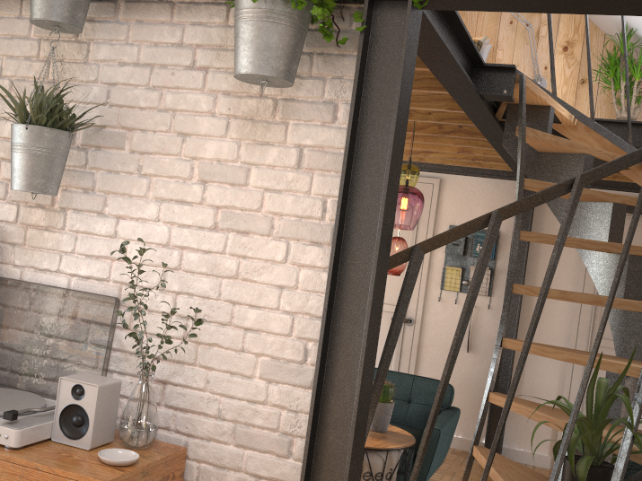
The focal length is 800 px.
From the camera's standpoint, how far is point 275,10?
214 centimetres

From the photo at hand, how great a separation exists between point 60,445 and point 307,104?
1224 millimetres

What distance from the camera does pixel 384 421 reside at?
4477 mm

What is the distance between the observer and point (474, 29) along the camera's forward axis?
6932 mm

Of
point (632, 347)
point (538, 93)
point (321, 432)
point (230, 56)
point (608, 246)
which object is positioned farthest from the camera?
point (538, 93)

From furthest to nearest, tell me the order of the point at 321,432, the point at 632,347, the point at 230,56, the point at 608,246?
the point at 608,246, the point at 632,347, the point at 230,56, the point at 321,432

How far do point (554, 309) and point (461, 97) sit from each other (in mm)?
3623

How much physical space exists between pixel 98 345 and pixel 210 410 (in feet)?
1.43

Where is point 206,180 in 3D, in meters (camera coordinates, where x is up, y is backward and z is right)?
(0.19, -2.48, -0.36)

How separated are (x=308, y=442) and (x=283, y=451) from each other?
0.52ft

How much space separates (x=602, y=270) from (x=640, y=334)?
496 mm

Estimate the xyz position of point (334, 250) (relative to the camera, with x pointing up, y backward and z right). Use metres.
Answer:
(-0.03, -2.23, 0.04)

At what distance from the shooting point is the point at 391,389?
4.47 m

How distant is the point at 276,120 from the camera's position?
2.41 m

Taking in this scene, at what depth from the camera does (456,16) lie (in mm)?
2808

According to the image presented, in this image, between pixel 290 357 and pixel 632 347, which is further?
pixel 632 347

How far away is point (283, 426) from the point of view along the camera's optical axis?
236 centimetres

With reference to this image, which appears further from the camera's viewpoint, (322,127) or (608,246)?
(608,246)

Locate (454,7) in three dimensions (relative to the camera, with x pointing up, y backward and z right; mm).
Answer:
(661, -2252, 379)

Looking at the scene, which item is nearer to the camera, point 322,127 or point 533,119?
point 322,127

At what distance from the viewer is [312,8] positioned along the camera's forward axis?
2154 mm

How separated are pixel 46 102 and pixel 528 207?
1528 millimetres

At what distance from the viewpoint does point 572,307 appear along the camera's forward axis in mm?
6618
